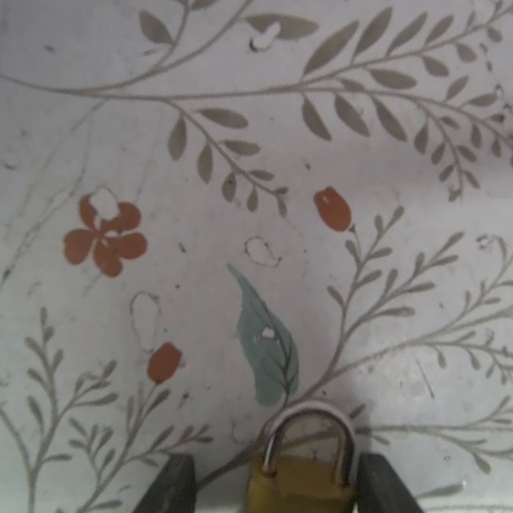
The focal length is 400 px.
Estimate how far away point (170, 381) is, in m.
0.092
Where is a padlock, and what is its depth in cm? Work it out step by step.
Pixel: (301, 494)
Endpoints: (247, 486), (354, 505)
Size in pixels = sqrt((354 - 247)**2 + (505 - 486)**2) = 109 px
Real size ~ 2.4 cm
Depth = focal length * real size / size in pixels = 400 * 2.4 / 109 = 8.8 cm
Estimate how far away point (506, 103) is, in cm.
8.2
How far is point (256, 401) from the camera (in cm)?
9.4
